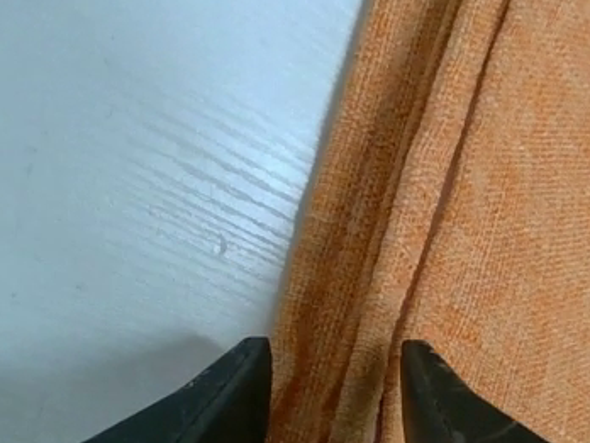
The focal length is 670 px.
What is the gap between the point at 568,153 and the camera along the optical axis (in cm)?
19.5

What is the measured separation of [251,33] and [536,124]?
3.31 inches

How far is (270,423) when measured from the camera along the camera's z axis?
0.162m

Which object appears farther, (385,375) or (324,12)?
(324,12)

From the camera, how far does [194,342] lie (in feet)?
0.527

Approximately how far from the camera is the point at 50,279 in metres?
0.150

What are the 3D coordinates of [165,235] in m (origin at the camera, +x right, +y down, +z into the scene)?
(-0.030, 0.003, 0.160)

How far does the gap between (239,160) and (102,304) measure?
0.047 m

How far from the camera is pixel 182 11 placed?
164 mm

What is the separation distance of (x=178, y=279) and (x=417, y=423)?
0.069m

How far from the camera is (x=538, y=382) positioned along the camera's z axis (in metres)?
0.180

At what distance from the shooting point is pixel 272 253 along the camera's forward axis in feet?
0.555

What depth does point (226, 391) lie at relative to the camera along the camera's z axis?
0.357ft

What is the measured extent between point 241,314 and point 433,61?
83mm

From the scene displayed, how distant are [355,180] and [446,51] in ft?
0.132

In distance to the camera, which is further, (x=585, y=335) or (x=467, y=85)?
(x=585, y=335)

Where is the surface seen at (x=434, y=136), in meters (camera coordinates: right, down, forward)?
(0.035, -0.021, 0.163)

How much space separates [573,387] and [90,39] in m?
0.160

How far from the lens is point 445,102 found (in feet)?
0.544

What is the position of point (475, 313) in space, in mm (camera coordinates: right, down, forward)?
(48, 24, 170)

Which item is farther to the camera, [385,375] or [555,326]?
[555,326]
